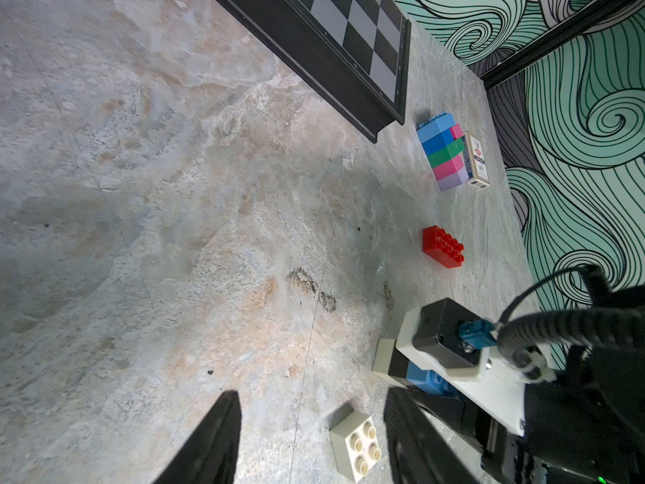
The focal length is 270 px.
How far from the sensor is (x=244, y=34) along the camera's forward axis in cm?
24.7

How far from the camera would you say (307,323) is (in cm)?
22.3

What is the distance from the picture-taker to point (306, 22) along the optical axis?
9.60 inches

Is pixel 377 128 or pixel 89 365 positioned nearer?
pixel 89 365

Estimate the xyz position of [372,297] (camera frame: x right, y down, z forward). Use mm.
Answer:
(51, 53, 280)

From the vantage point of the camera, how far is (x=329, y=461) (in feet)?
0.68

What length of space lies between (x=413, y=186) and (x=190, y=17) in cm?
29.9

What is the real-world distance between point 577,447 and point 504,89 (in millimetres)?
803

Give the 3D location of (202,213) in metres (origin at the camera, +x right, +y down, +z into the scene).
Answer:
(-0.084, -0.019, 0.188)

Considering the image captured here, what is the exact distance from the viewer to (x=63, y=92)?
0.15 metres

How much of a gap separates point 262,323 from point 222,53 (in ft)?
0.69

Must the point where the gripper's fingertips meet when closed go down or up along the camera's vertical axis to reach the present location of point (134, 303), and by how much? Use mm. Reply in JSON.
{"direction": "up", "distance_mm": 19}

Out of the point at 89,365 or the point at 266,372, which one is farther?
the point at 266,372

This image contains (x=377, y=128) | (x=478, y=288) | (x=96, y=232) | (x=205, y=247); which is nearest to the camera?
(x=96, y=232)

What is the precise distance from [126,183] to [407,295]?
0.28 meters

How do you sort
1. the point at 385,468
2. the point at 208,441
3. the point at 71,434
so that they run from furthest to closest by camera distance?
the point at 385,468 > the point at 71,434 > the point at 208,441

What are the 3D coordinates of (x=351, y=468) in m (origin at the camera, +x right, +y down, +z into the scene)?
(0.021, 0.157, 0.199)

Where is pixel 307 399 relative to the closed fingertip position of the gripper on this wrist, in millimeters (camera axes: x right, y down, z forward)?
(-8, 63, 114)

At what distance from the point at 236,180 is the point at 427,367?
0.20m

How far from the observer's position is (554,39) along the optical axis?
644mm

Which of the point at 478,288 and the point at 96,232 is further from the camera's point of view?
the point at 478,288

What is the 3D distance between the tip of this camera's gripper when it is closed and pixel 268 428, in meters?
0.12

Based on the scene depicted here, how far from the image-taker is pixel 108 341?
0.14 m

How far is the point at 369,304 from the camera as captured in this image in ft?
0.90

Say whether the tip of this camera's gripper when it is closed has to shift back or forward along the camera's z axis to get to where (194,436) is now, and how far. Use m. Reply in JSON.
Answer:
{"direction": "back", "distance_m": 0.023}

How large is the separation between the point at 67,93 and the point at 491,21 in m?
0.76

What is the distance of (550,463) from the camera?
184 millimetres
